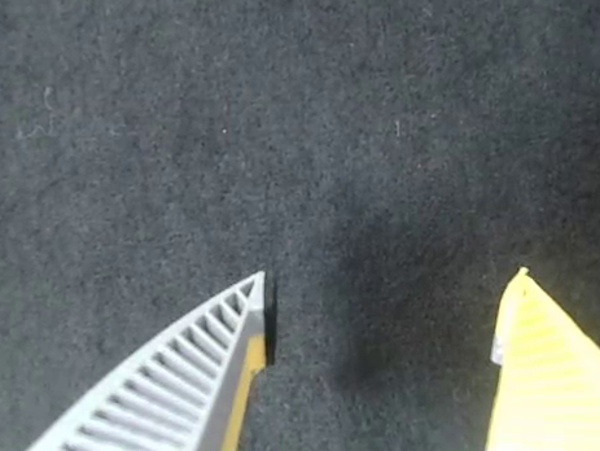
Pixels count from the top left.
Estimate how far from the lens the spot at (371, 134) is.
5.9 inches.
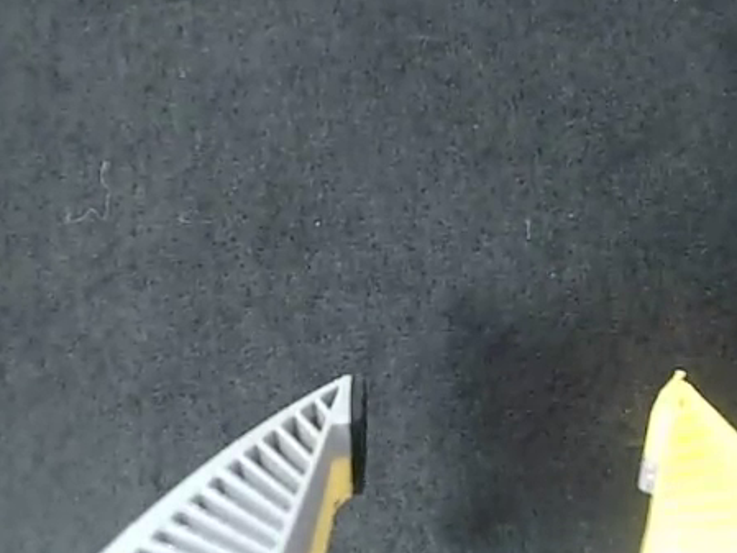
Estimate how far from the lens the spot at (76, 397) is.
6.7 inches.
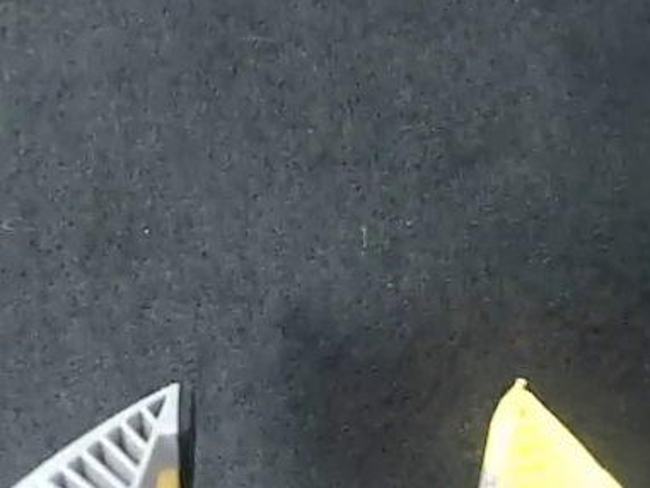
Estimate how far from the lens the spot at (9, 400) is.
6.2 inches.
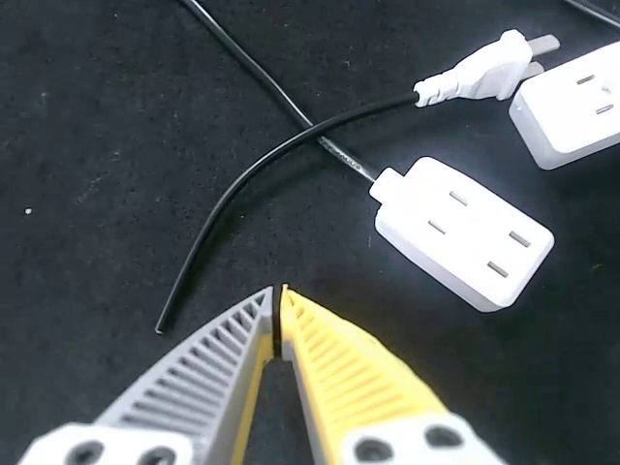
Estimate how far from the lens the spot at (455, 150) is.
6.5 inches.
